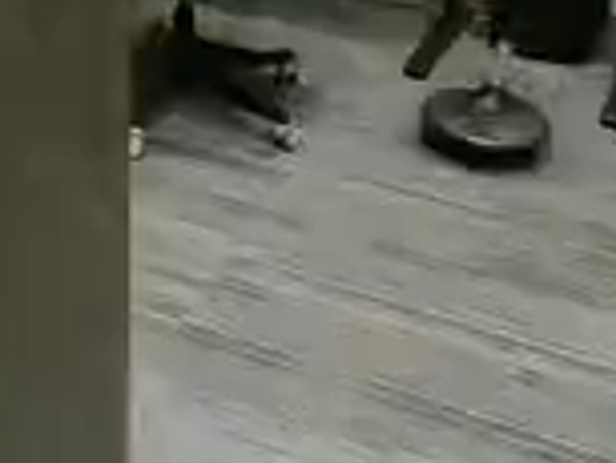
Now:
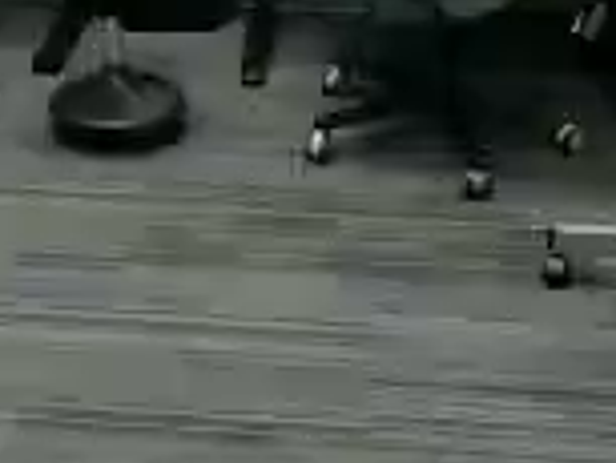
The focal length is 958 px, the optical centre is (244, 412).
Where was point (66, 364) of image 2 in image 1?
[412, 354]
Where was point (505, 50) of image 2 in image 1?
out of view
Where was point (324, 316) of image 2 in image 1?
out of view
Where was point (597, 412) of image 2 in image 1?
out of view
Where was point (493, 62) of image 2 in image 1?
out of view
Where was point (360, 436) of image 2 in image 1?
out of view
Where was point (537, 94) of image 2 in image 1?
out of view
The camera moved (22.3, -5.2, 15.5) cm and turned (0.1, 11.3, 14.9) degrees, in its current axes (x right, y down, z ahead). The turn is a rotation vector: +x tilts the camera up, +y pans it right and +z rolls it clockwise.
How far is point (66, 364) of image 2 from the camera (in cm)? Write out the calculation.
Same point in image 1: (412, 354)
Lens distortion: small
Corrected for the turn = (412, 354) rotated by (-0.1, -11.3, -14.9) degrees = (203, 340)
Parallax in x = 203 − 66 = 137 px
Pixels from centre = 203 − 244 = -41 px
Depth = (focal length × move right − pixels from centre × move ahead) ÷ parallax = (958 × 22.3 − (-41) × 15.5) ÷ 137 = (21363.4 − (-635.5)) ÷ 137 = 21998.9 ÷ 137 = 160.6 cm
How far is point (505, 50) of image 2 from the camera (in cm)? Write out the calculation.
Same point in image 1: out of view, so can't triangulate
Depth ≈ 269.3 cm
